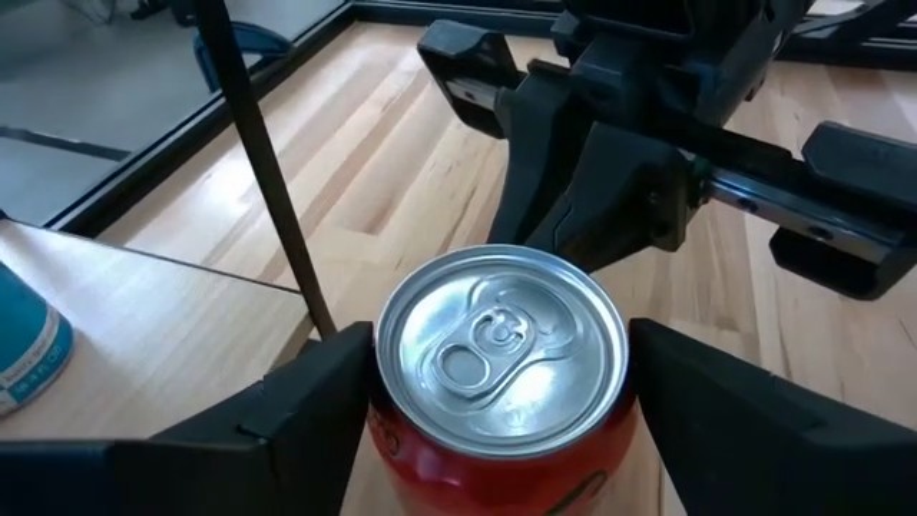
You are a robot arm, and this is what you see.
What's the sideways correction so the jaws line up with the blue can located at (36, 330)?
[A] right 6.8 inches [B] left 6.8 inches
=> B
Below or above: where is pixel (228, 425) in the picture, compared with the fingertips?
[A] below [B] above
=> A
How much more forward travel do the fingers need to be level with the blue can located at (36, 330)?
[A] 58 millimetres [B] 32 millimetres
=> A
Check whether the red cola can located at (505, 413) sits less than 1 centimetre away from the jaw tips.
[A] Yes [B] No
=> B
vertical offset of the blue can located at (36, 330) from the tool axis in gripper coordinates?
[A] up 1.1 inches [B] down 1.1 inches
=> B
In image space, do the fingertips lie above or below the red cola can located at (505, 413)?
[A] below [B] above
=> B
